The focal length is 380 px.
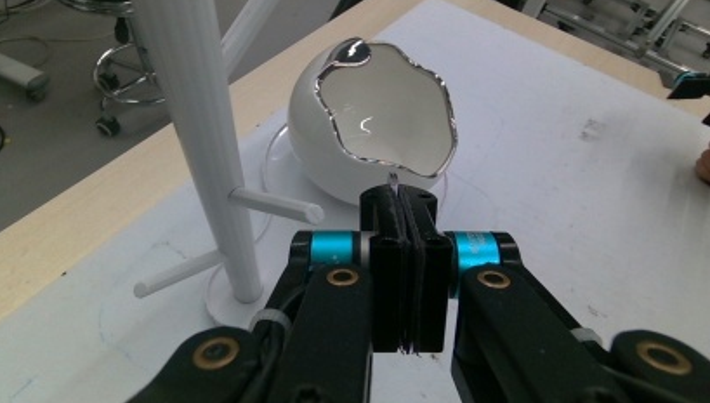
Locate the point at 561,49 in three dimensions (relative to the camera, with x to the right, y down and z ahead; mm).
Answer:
(323, -238, 581)

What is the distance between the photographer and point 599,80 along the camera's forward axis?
51.7cm

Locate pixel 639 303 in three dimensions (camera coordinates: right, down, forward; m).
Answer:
(0.245, 0.087, 0.319)

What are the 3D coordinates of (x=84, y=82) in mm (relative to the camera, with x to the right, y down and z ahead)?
(-900, -396, 1248)

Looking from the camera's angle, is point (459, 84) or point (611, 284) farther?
point (459, 84)

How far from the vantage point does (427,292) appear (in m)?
0.081

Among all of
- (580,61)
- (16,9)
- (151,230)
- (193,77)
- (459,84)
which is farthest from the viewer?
(16,9)

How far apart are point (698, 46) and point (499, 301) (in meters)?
2.733

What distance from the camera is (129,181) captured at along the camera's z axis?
33.2 cm

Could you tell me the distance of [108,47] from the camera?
136.6cm

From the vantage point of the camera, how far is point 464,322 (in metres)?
0.073

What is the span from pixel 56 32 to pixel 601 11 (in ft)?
8.918

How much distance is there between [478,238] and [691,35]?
108.69 inches

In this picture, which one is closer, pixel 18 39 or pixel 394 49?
pixel 394 49

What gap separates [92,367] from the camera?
0.766 feet

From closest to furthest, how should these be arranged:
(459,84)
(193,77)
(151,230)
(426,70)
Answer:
(193,77) → (151,230) → (426,70) → (459,84)

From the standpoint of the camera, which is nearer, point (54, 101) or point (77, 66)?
point (54, 101)

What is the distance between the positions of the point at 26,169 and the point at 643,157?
4.546ft

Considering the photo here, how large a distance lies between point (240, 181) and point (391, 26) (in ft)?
1.441

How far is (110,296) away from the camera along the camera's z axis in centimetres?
25.9

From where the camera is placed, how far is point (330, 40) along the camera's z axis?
0.506 m

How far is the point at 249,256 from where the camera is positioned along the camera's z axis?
20.8 centimetres

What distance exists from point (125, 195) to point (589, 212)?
1.423 ft
